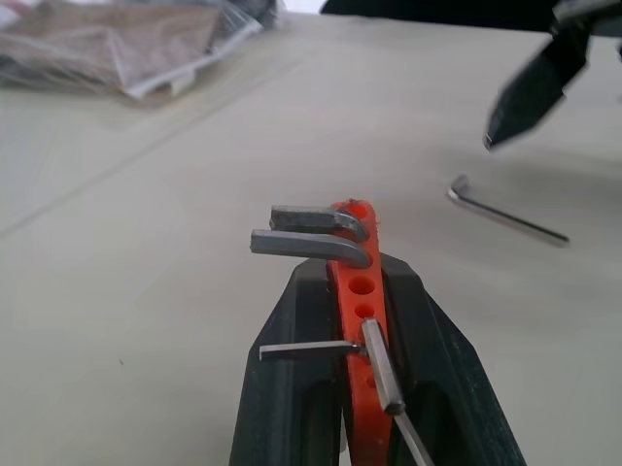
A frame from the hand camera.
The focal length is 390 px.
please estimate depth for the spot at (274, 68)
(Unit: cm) About 42.3 centimetres
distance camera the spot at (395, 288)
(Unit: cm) About 7.3 centimetres
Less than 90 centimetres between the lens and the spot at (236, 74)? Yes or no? Yes
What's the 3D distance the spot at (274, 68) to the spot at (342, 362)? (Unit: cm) About 41.6 centimetres
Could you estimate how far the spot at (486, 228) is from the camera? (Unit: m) About 0.201 metres
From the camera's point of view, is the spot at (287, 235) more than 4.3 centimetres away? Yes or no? Yes
